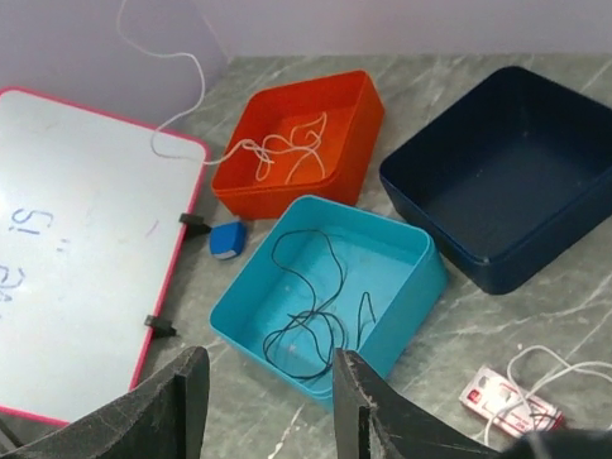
Suppose the left side of the image were blacked out. Would the dark blue tray at (521, 167) be hidden? Return JSON.
Answer: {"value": "no"}
With the gripper at the image centre, which of its sides is less likely to bump the dark blue tray at (521, 167), left or right? Return JSON.
Answer: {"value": "left"}
